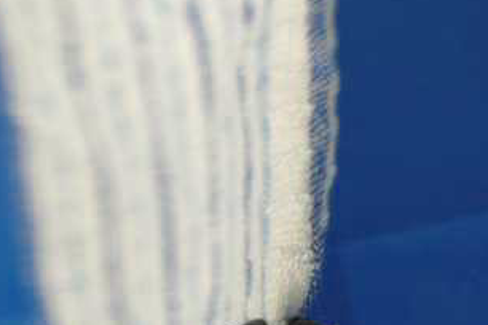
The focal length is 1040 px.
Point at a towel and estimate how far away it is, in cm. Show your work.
Pixel: (179, 136)
Opposite edges: (19, 164), (333, 100)
Size in the image = √((333 - 19)² + (164 - 100)²) = 320 px
True size ≈ 9.7 cm
Distance = focal length · true size / size in the image = 1040 · 9.7 / 320 = 31.5 cm
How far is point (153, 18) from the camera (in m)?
0.315
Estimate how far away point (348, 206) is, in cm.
29.9
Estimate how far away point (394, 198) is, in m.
0.298
